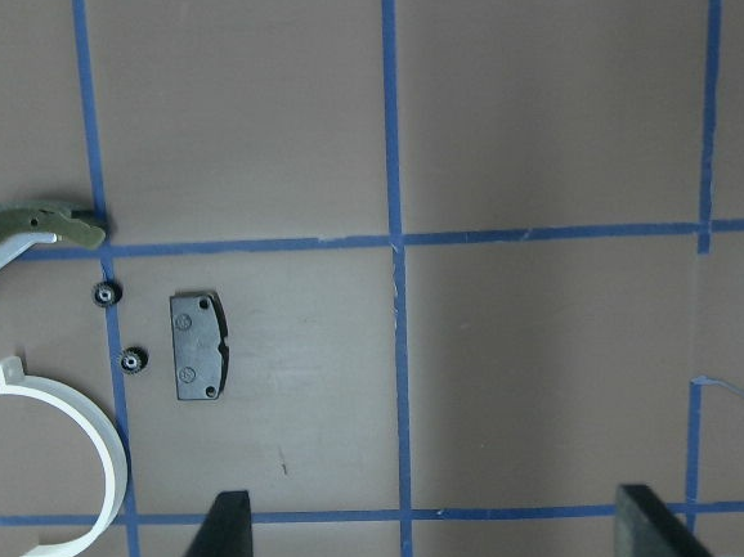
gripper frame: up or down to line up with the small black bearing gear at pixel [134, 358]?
Down.
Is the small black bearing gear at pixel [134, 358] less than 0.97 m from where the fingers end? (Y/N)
Y.
